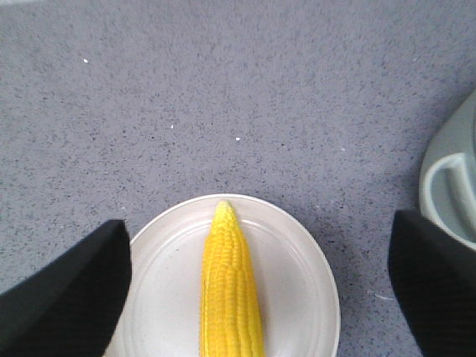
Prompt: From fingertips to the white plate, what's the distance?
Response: Approximately 11.1 inches.

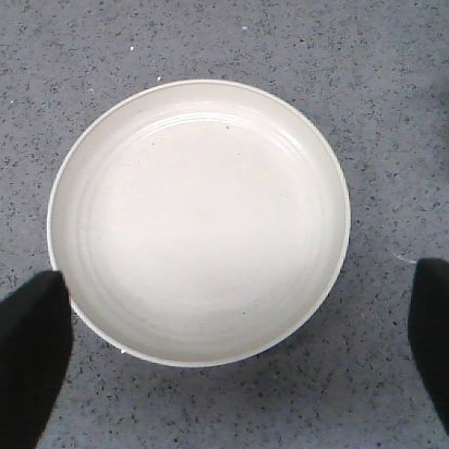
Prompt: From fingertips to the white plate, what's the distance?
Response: Approximately 9.8 inches.

